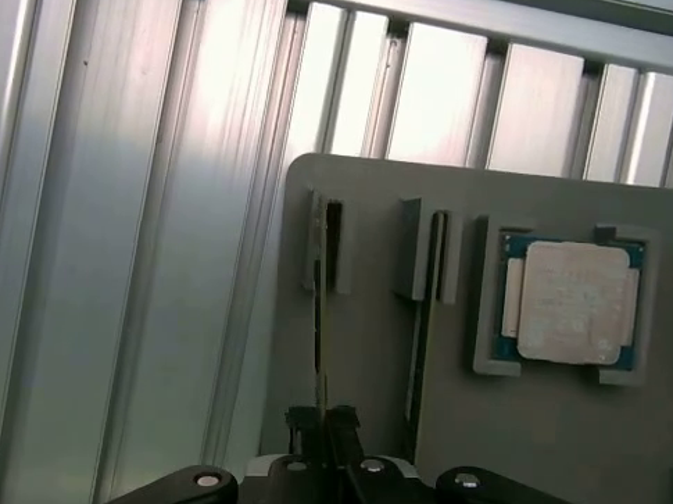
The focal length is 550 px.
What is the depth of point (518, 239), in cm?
19.8
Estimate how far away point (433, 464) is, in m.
0.208
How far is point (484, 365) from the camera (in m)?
0.199
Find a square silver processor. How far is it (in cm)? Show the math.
Location: (576, 297)
Endpoints: (571, 362), (582, 243)
Size in the image = √((582 − 571)² + (362 − 243)²) = 120 px
True size ≈ 4.3 cm
Depth = focal length × true size ÷ size in the image = 550 × 4.3 ÷ 120 = 19.7 cm
